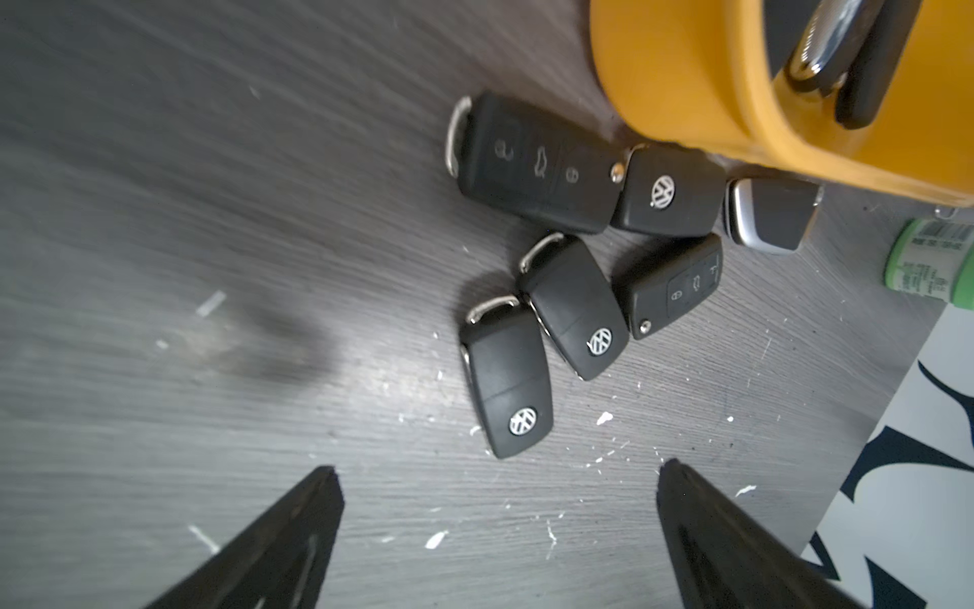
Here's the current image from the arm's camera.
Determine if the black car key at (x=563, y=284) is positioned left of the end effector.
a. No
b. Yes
a
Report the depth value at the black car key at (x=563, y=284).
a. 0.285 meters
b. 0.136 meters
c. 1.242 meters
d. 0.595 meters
b
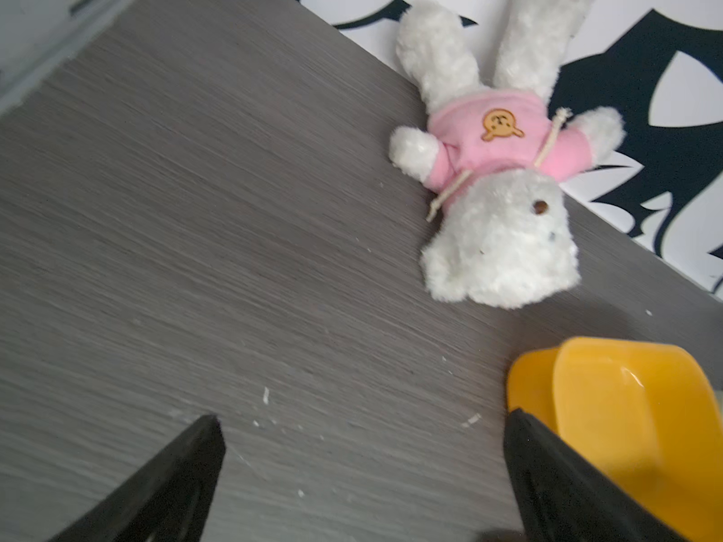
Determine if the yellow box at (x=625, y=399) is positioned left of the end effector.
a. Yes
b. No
b
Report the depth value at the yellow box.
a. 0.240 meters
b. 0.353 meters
b
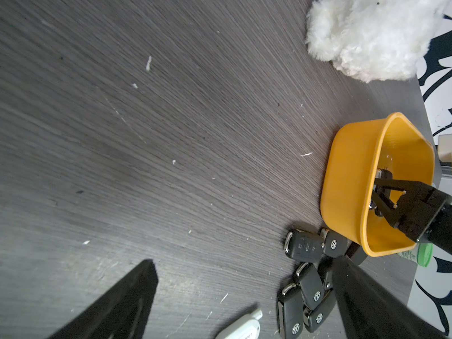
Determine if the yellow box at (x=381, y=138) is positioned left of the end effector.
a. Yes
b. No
b
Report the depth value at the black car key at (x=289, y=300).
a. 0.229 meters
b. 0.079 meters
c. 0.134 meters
a
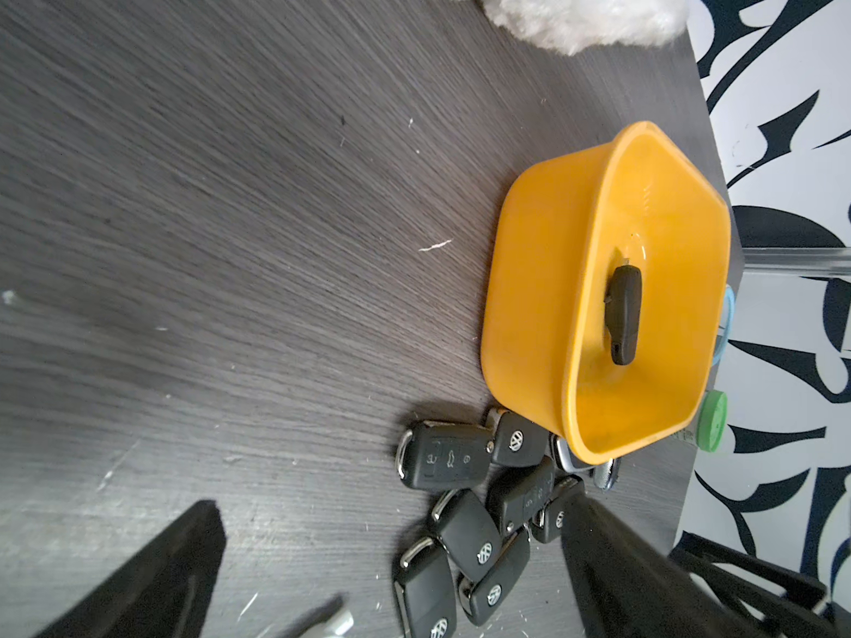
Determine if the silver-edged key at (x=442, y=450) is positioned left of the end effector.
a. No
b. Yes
a
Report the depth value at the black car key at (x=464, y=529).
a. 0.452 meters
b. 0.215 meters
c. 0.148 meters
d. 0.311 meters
b
